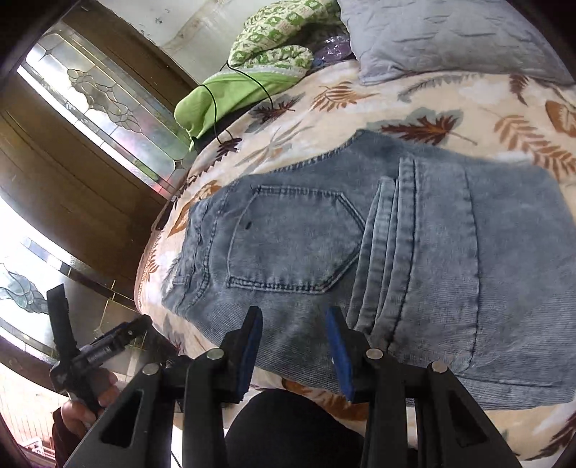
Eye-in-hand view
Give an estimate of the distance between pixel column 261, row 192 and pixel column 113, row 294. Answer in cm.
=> about 88 centimetres
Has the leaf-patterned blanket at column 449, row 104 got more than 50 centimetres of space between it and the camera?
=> no
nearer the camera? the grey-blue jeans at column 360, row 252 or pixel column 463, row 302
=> pixel column 463, row 302
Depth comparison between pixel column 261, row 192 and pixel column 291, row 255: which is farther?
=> pixel column 261, row 192
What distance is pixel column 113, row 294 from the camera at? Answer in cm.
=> about 69 centimetres
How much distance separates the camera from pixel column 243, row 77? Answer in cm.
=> about 41 centimetres
